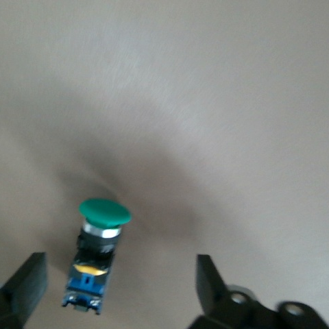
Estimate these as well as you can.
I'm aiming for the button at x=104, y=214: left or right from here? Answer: Left
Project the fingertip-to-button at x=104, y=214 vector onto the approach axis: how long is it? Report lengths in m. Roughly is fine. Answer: 0.04 metres
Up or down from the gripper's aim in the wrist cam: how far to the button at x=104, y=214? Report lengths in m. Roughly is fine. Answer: Up by 0.02 metres
